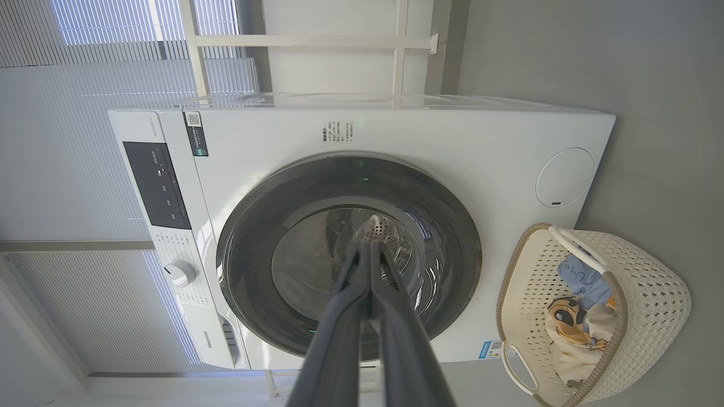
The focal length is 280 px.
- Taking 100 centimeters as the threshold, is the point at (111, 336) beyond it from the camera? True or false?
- True
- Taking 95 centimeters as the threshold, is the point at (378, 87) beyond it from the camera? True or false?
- True
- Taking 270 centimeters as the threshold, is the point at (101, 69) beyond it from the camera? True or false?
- False
